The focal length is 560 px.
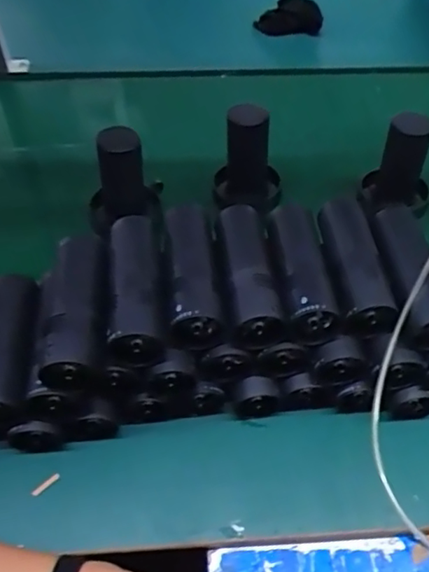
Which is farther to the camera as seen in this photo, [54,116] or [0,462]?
[54,116]

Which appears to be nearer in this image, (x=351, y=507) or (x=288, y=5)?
(x=351, y=507)

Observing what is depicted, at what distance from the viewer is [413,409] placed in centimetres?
60.7

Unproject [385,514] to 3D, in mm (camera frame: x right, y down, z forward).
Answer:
(172, 230, 539)

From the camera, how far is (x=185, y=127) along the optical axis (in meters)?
1.326

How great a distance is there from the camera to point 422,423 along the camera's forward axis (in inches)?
24.16

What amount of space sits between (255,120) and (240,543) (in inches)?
19.31

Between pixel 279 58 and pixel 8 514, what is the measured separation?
1010 millimetres

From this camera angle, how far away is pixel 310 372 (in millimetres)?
593

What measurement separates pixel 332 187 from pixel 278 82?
0.347 metres

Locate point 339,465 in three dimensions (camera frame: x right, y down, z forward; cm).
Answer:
(13.5, 19.3, 58.3)

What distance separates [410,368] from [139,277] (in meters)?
0.294

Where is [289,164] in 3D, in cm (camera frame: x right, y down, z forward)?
(12.0, -19.3, 90.1)

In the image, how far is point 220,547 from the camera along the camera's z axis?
0.541 meters

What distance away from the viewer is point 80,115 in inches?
47.57

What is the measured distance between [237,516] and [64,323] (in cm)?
26.1

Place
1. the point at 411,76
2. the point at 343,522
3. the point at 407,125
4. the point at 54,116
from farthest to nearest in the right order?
1. the point at 54,116
2. the point at 411,76
3. the point at 407,125
4. the point at 343,522

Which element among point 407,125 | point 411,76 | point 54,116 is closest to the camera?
point 407,125

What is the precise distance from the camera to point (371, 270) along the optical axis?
570 mm

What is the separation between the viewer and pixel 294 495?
1.853 ft

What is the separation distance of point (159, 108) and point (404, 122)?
0.671 meters

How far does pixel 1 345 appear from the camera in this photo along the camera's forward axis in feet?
1.883

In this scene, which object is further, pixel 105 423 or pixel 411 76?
pixel 411 76
